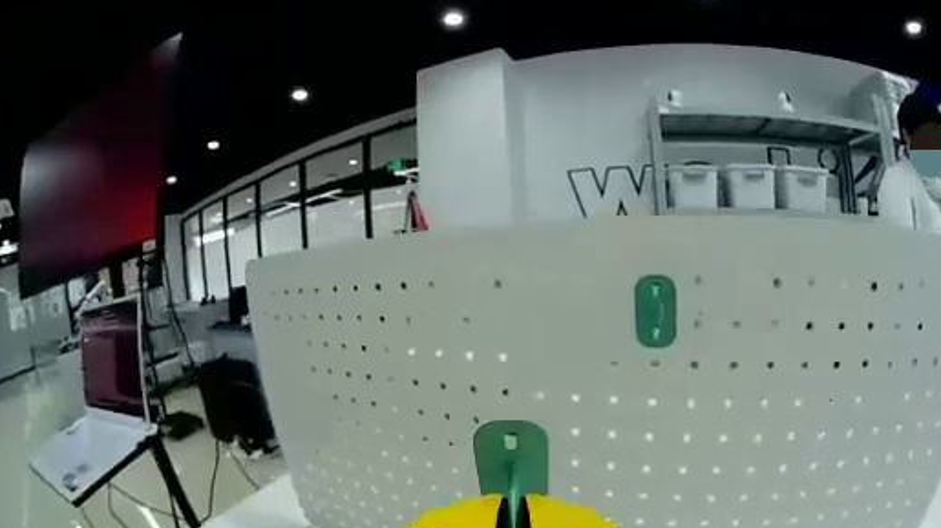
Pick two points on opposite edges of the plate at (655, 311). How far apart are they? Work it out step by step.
True span ≈ 4.5 cm
Edge pixels: (655, 274), (655, 348)
Span in pixels = 348 − 274 = 74 px
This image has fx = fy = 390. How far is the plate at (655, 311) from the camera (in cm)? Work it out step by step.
Depth = focal length × true span / span in pixels = 390 × 4.5 / 74 = 23.7 cm
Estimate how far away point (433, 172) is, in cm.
257.0
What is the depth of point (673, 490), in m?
0.241
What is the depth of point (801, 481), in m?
0.204
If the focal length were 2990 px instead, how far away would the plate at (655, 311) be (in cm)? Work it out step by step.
Depth = focal length × true span / span in pixels = 2990 × 4.5 / 74 = 181.8 cm
